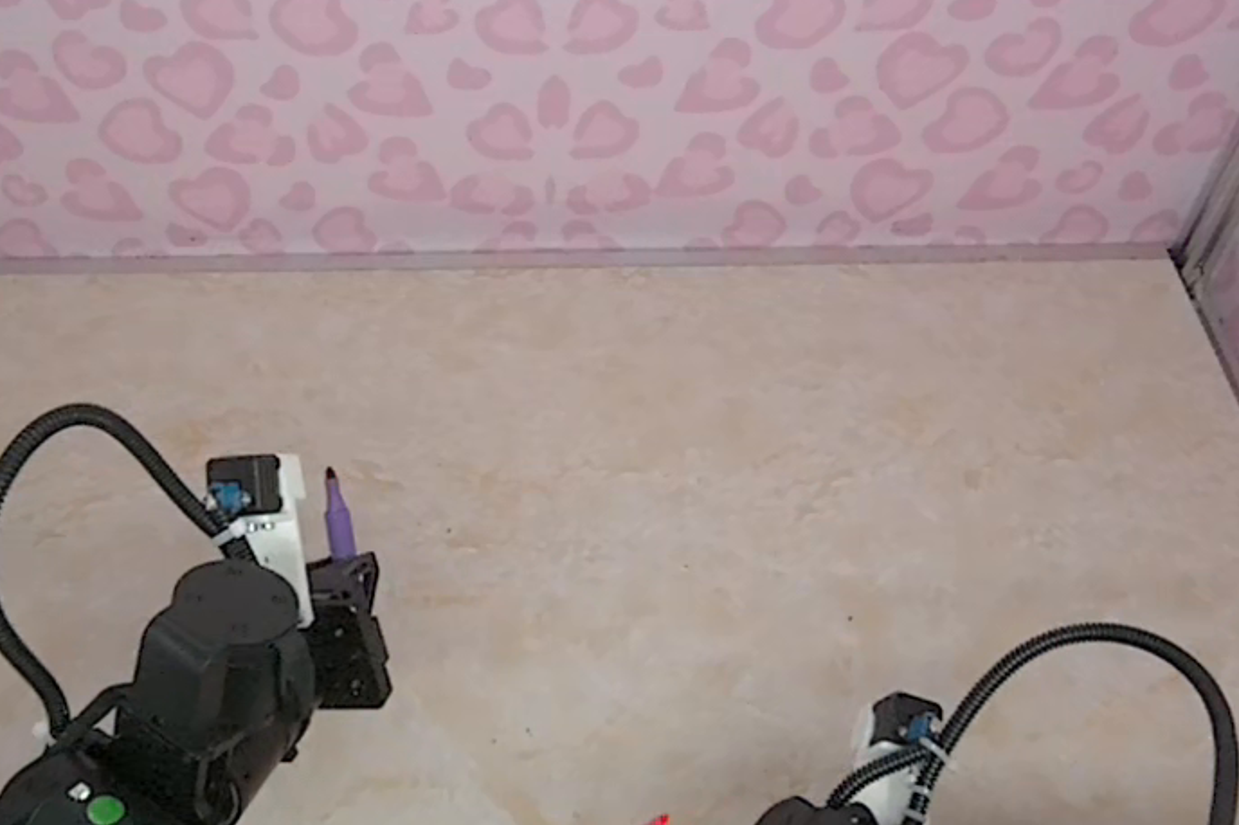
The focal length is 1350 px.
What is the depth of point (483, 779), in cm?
92.2
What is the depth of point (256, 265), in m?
1.241
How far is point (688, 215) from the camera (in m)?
1.234
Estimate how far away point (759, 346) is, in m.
1.173
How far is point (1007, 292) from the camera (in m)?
1.213
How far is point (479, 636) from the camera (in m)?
0.996
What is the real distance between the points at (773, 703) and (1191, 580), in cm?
34.6
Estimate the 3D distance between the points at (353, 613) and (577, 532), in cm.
38.3
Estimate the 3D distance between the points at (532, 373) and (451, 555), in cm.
19.7
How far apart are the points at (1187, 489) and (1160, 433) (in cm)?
5.8
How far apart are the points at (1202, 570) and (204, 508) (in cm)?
78.1
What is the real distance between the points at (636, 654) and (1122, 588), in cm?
37.5
